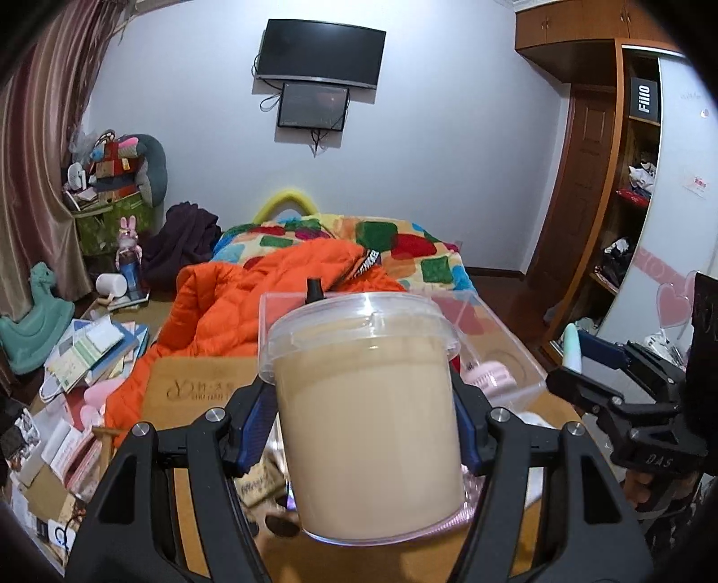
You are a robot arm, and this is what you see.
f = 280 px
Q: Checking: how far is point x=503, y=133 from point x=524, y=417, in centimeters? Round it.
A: Approx. 219 centimeters
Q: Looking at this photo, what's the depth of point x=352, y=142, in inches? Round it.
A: Approx. 62 inches
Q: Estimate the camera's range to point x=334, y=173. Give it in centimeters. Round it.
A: Approx. 166 centimeters
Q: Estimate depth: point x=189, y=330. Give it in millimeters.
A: Approx. 410 millimeters
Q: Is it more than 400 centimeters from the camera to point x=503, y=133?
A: No
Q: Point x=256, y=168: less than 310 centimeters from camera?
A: Yes
